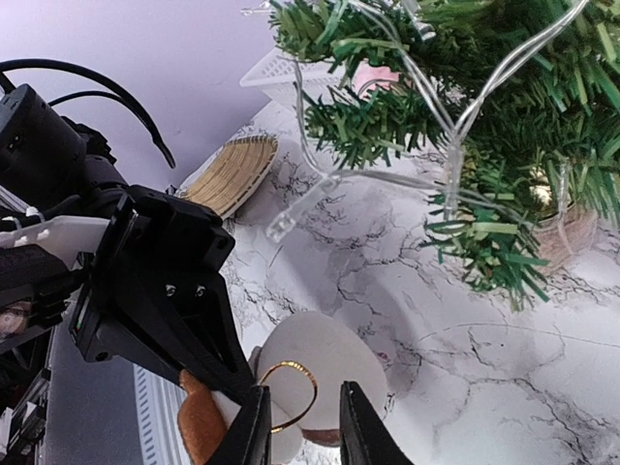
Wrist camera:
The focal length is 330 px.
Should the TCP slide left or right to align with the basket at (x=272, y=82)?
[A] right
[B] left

B

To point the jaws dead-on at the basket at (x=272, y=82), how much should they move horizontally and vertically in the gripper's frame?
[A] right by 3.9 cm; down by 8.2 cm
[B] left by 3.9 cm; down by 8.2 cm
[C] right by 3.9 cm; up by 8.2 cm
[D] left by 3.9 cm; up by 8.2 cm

D

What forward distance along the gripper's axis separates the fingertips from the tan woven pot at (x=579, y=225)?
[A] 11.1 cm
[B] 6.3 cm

B

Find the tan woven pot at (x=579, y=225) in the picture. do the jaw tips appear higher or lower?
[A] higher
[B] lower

B

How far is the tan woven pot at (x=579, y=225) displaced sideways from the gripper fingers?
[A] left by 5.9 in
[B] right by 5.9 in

B

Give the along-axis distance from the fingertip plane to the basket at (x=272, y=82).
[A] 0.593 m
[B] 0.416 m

B

